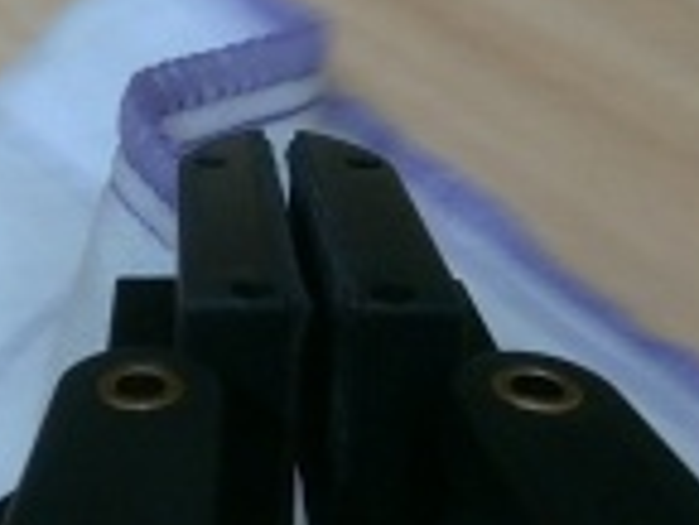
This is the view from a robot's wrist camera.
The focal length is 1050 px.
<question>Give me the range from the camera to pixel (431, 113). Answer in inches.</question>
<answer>7.4 inches</answer>
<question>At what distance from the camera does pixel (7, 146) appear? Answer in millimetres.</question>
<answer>172 millimetres</answer>
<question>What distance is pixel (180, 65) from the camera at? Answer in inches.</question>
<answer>7.0 inches</answer>
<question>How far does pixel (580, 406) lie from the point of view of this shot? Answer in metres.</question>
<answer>0.075 metres</answer>
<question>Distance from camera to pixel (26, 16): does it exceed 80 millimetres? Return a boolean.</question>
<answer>true</answer>
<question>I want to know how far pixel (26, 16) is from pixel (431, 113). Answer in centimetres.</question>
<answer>7.6 centimetres</answer>
